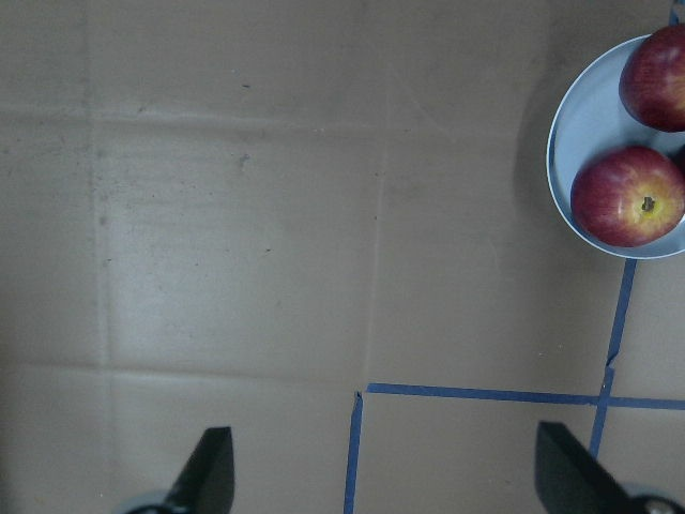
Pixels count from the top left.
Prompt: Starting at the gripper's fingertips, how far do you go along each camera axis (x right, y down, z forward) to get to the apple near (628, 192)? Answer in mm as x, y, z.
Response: (196, -105, 205)

